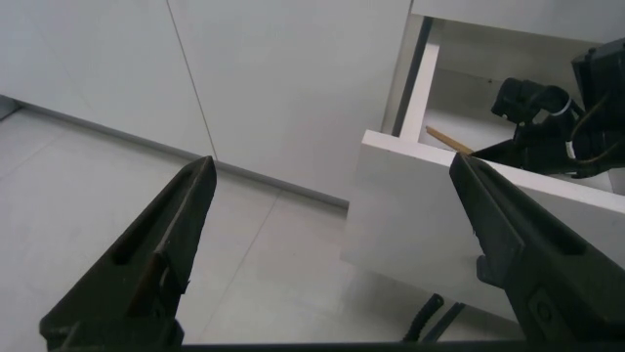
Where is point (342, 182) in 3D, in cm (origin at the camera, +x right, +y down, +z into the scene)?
(7.3, 0.3, 74.5)

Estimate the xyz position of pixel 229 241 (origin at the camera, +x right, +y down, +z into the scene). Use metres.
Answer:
(-0.205, 0.152, 0.808)

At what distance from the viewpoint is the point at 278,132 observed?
0.69 meters

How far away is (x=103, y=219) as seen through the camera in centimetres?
87.3

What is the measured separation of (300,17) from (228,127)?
33.5 cm

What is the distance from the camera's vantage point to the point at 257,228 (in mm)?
827

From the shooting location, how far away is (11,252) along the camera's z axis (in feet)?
2.67

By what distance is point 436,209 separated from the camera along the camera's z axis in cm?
28.4

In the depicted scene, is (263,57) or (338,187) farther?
(338,187)

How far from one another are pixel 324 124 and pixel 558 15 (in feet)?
1.25

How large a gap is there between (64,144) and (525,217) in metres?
1.28

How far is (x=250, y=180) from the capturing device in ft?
2.99

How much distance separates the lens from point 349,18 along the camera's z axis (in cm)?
45.6

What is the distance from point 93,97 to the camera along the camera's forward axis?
2.744 feet

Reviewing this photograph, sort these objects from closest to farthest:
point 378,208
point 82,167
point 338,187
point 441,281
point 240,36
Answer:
point 378,208 < point 441,281 < point 240,36 < point 338,187 < point 82,167

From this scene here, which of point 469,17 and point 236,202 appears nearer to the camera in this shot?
point 469,17

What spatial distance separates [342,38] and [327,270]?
51.2 centimetres

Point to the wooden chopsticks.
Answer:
(449, 144)
